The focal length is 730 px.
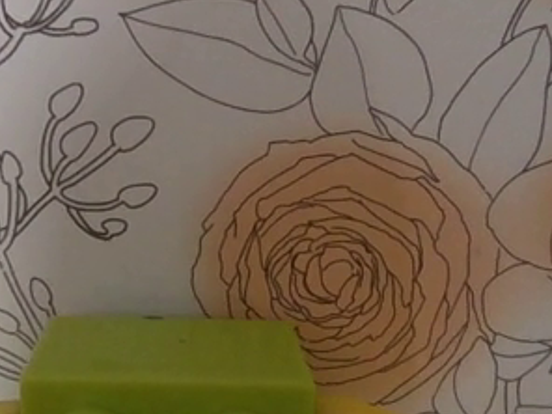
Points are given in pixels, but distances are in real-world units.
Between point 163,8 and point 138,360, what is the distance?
0.145ft

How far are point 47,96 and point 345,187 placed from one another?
4.1 cm

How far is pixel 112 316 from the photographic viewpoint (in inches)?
3.94

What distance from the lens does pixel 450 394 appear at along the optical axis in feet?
0.35

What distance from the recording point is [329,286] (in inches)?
3.99

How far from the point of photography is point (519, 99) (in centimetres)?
9.8

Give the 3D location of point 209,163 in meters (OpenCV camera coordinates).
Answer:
(-0.009, -0.006, 0.097)

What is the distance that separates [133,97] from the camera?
3.70 inches

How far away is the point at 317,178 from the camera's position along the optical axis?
98 millimetres

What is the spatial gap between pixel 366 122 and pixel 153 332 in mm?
38

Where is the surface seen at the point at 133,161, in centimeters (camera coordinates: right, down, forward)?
(-1.9, -0.6, 9.6)

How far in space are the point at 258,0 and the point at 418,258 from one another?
40mm

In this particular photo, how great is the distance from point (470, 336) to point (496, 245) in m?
0.01

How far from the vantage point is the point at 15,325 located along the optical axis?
0.10m

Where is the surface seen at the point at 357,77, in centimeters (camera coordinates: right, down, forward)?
(1.0, -1.7, 9.6)

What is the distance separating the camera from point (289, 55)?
94 mm

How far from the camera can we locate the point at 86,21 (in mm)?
92
